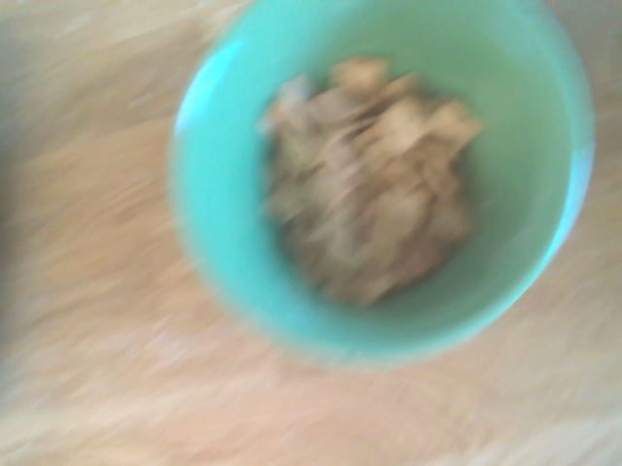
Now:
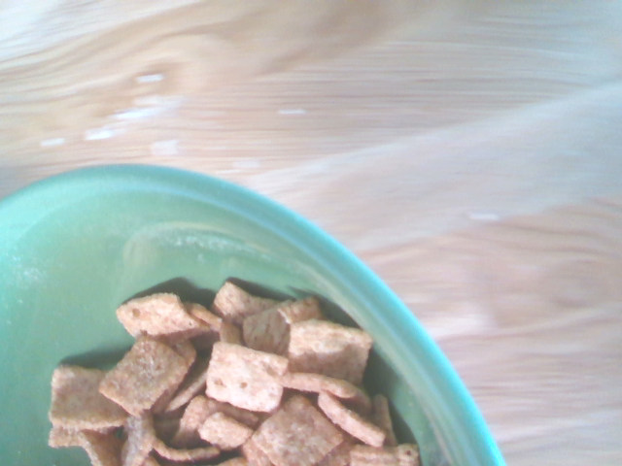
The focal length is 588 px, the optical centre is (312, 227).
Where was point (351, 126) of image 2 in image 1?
out of view
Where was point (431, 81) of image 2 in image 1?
out of view
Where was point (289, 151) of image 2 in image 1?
out of view
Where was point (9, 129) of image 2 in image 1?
out of view
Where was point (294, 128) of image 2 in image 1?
out of view
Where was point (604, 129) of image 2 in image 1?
out of view
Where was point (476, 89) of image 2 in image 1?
out of view
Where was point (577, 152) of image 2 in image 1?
out of view
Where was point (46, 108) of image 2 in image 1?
out of view
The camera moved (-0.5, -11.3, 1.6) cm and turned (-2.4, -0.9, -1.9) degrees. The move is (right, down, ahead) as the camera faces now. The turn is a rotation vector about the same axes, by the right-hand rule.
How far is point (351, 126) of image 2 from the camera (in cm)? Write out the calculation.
Match in image 1: out of view, so can't triangulate
Depth by eye ≈ 30.2 cm
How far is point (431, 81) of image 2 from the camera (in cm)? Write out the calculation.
Match in image 1: out of view, so can't triangulate
Depth by eye ≈ 29.9 cm
